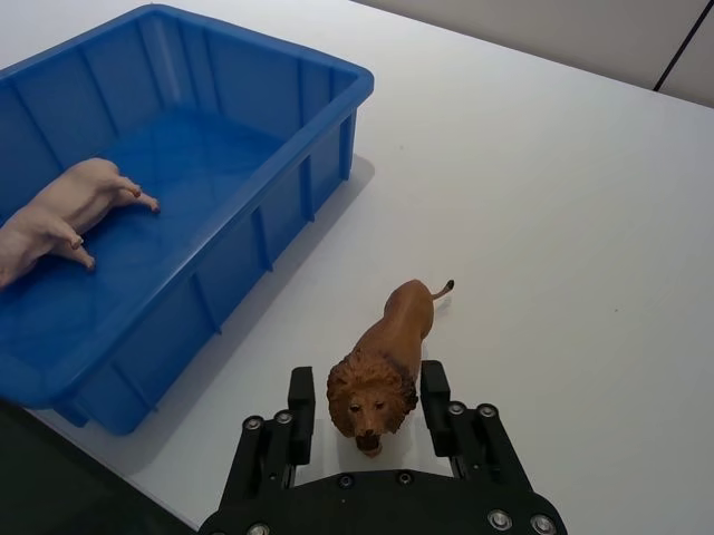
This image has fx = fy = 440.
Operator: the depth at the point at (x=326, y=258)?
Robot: approximately 10.5 inches
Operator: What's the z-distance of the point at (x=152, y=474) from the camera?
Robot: approximately 7.3 inches
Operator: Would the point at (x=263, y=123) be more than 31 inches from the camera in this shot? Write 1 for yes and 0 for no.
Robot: 0
